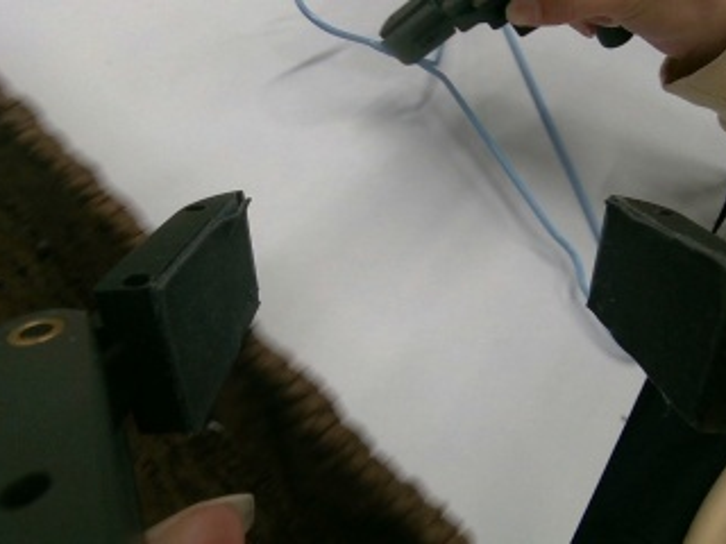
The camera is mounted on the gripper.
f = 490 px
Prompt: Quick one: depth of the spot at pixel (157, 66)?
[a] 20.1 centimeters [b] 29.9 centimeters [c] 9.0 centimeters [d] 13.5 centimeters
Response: [b]

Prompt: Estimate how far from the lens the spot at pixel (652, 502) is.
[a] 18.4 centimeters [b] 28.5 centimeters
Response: [b]

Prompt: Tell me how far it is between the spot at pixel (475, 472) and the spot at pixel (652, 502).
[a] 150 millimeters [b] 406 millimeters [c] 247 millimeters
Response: [a]

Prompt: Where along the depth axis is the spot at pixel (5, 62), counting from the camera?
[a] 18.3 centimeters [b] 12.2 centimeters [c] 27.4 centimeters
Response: [c]

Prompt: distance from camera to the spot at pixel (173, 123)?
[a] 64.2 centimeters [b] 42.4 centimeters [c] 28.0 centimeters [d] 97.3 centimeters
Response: [c]

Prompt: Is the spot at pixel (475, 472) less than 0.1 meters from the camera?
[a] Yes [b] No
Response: [b]

